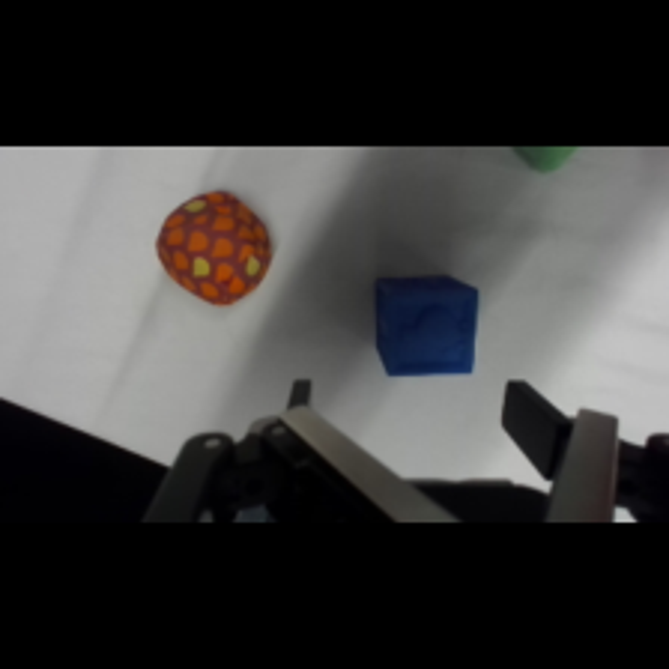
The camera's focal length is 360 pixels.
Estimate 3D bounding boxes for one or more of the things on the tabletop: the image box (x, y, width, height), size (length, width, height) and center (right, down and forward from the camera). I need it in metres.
1. orange patterned ball: [155, 191, 117, 114]; [0.060, 0.059, 0.055]; [-0.071, -0.055, 0.231] m
2. blue cube block: [376, 278, 102, 98]; [0.059, 0.058, 0.053]; [0.059, -0.010, 0.251] m

